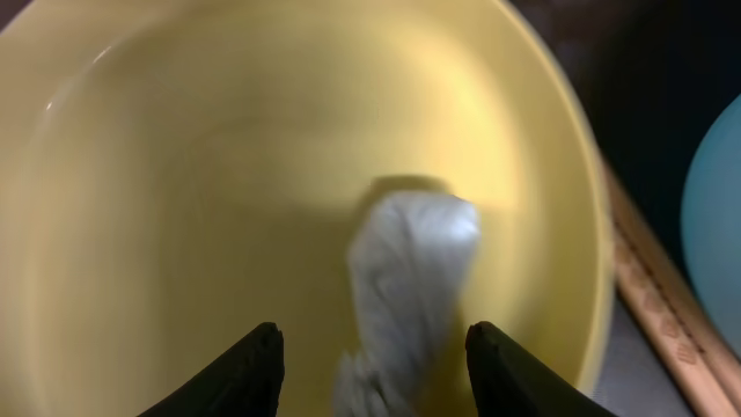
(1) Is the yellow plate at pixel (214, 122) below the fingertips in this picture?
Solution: no
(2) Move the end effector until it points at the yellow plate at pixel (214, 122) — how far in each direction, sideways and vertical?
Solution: 5.3 cm left, 4.3 cm up
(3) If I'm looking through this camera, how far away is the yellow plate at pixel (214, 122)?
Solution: 12.6 cm
